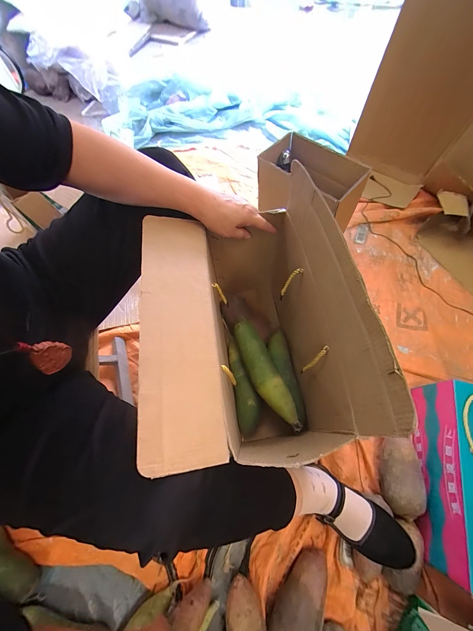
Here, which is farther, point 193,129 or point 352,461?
point 193,129

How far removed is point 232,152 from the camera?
1.110 meters

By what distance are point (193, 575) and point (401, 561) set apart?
0.387m

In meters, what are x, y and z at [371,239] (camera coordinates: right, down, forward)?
(0.476, -0.265, 0.838)

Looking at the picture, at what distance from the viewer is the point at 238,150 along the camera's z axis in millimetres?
1122

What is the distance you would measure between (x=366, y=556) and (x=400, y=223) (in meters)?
0.938

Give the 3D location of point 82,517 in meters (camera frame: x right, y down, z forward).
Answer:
(-0.145, 0.190, 0.224)

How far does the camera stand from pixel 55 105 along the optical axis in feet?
5.665

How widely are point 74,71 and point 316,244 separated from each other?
94.50 inches

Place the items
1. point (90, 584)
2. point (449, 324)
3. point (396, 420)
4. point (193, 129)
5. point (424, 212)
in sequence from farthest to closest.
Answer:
point (193, 129) > point (424, 212) > point (449, 324) > point (90, 584) > point (396, 420)

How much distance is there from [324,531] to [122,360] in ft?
2.073

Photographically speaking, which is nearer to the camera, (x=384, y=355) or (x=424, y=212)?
(x=384, y=355)

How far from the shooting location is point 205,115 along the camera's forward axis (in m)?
1.227

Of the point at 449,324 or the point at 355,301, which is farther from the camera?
the point at 449,324

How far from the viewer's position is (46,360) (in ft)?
0.833

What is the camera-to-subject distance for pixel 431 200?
888 mm

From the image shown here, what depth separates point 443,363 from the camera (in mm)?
643

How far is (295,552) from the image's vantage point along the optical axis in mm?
486

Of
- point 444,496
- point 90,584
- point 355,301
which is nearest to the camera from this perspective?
point 355,301

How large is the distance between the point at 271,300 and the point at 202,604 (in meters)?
0.613

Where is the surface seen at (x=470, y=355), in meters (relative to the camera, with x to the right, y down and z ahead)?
(0.647, 0.110, 0.659)

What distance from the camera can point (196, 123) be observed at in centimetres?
121.3

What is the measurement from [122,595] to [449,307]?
1.081m
